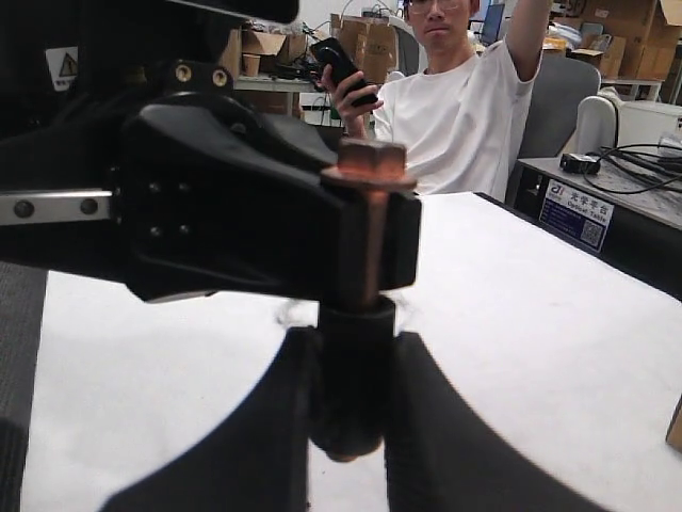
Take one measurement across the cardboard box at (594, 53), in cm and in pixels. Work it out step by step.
True size: about 21.6 cm
Edge pixels: (577, 50), (622, 59)
Size in pixels = sqrt((622 - 577)^2 + (59 - 50)^2) = 46 px
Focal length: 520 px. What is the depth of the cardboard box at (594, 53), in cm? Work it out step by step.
Distance = focal length * true size / size in pixels = 520 * 21.6 / 46 = 244.2 cm
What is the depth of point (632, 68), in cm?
252.6
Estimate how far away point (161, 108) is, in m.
0.137
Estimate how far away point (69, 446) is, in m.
0.309
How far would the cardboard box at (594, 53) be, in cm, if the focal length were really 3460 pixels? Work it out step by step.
Distance = focal length * true size / size in pixels = 3460 * 21.6 / 46 = 1624.7 cm
